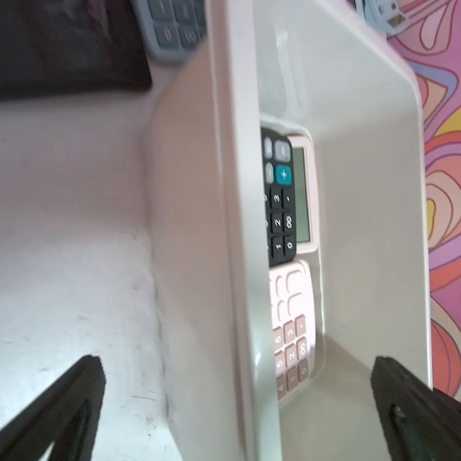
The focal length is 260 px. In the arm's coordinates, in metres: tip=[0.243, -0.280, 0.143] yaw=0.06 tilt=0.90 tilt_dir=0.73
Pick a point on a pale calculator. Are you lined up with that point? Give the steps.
Pale calculator: at (302, 191)
Spot straight below the gripper: (247, 370)
Gap right in the image ≈ 0.162 m
Gap up in the image ≈ 0.092 m
Image right, in the arm's axes = (cos(yaw), sin(yaw)) = (cos(0.06), sin(0.06)) = (0.998, 0.060)
Image up, in the arm's axes = (-sin(yaw), cos(yaw)) = (-0.060, 0.998)
Move = gap right · image right + gap up · image up = 0.162 · (0.998, 0.060) + 0.092 · (-0.060, 0.998) = (0.156, 0.102) m
Goal = tip + move = (0.243, -0.280) + (0.156, 0.102) = (0.399, -0.178) m
Distance to move = √(0.156² + 0.102²) = 0.186 m
Lined up (within 0.02 m)? 0.186 ≥ 0.02, so no
